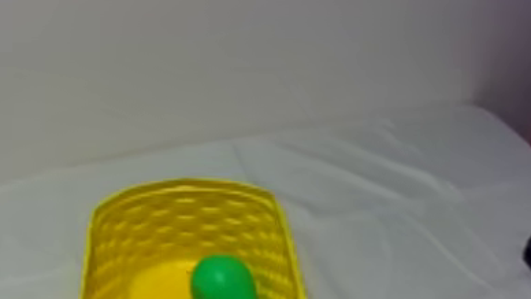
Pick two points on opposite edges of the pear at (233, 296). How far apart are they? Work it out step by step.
True span ≈ 6.4 cm
Edge pixels: (192, 298), (258, 295)
Span in pixels = √((258 − 192)² + (298 − 295)²) = 66 px
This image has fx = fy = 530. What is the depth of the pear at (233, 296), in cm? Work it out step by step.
Depth = focal length × true span ÷ span in pixels = 530 × 6.4 ÷ 66 = 51.4 cm
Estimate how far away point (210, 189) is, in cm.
52.2
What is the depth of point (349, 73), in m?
0.745
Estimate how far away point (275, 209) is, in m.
0.496
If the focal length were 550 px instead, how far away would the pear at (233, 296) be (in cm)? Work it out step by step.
Depth = focal length × true span ÷ span in pixels = 550 × 6.4 ÷ 66 = 53.3 cm
